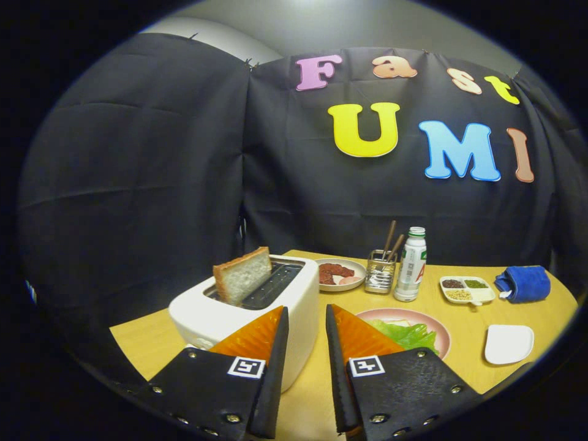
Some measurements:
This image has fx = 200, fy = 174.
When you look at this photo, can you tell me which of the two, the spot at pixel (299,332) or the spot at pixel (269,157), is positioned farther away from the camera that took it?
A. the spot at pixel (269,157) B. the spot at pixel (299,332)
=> A.
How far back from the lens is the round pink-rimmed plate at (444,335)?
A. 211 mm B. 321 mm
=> A.
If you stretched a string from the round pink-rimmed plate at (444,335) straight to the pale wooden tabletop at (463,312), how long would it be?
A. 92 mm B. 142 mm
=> B.
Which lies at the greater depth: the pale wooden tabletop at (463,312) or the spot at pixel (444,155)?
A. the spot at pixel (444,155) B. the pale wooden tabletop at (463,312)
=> A.
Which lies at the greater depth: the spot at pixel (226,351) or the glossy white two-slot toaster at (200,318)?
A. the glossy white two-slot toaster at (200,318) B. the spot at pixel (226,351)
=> A.
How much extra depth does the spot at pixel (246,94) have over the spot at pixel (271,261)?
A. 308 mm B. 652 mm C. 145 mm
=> B.
